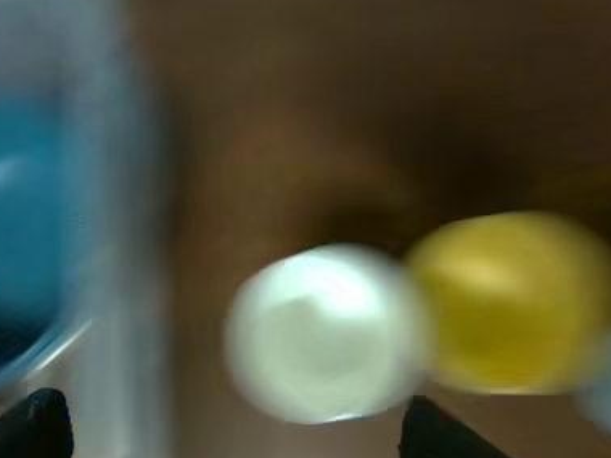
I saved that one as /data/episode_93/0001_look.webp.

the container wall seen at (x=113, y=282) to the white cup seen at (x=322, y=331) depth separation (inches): 2.7
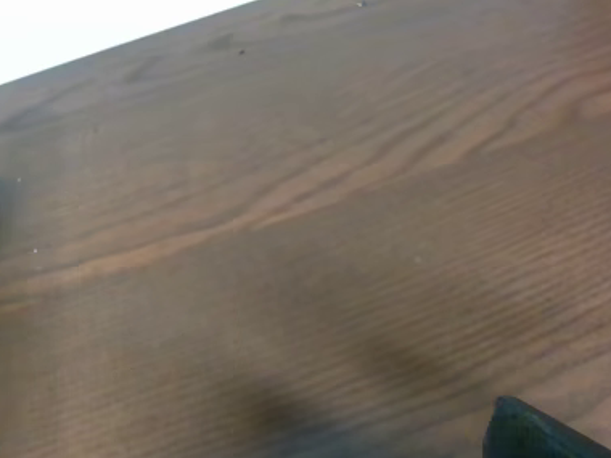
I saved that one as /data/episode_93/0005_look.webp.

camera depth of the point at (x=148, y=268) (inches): 12.4
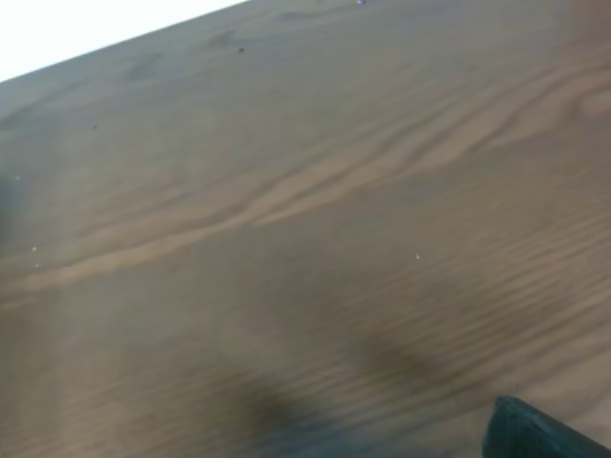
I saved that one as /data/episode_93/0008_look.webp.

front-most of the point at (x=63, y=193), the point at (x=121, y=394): point at (x=121, y=394)
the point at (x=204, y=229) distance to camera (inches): 13.0
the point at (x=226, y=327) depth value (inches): 10.8
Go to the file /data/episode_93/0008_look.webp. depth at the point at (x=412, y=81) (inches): 16.2
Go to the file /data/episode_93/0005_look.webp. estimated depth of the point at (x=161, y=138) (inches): 16.4
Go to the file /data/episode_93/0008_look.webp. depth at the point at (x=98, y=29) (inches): 21.5
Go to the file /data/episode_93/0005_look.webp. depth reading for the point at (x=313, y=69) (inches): 17.8
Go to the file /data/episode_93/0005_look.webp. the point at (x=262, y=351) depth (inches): 10.3
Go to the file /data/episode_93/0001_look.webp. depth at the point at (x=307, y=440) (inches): 12.1
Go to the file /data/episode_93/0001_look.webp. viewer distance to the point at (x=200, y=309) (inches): 13.0
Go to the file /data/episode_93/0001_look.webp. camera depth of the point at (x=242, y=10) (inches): 14.8
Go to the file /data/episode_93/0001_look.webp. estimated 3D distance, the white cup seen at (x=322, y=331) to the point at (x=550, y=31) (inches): 9.6
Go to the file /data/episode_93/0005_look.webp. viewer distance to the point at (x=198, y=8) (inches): 22.4
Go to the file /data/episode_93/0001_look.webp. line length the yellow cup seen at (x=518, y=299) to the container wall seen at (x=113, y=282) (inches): 8.8
